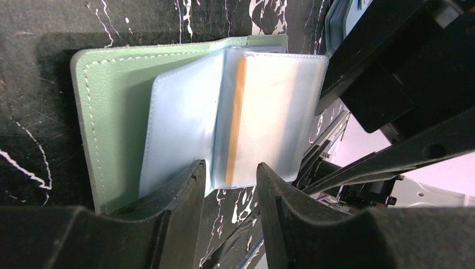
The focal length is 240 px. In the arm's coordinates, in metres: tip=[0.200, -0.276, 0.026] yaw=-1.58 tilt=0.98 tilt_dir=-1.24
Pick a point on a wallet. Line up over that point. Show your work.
Wallet: pixel (114, 72)
Spot straight below the gripper: (222, 162)
Offset right in the image: about -0.049 m
Offset up in the image: about 0.070 m
Image right, in the arm's axes = (cos(yaw), sin(yaw)) = (cos(-1.58), sin(-1.58)) = (-0.009, -1.000)
Image up, in the arm's axes = (-sin(yaw), cos(yaw)) = (1.000, -0.009)
Move = offset right * image right + offset up * image up = -0.049 * (-0.009, -1.000) + 0.070 * (1.000, -0.009) = (0.070, 0.048) m
Target = tip + move = (0.200, -0.276) + (0.070, 0.048) = (0.270, -0.228) m
Length of the move = sqrt(0.070^2 + 0.048^2) = 0.085 m
Lined up already (within 0.02 m)? 0.085 >= 0.02, so no
